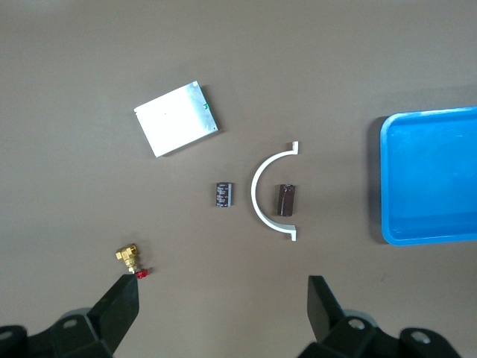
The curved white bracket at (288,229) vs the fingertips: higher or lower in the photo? The curved white bracket at (288,229) is higher in the photo.
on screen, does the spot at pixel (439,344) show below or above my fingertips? The spot at pixel (439,344) appears below the fingertips in the shot.
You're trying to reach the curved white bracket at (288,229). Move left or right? Should be right.
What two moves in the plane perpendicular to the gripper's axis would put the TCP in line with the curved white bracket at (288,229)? It's 106 mm right and 69 mm down.
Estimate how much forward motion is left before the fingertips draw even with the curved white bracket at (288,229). Around 415 mm forward.
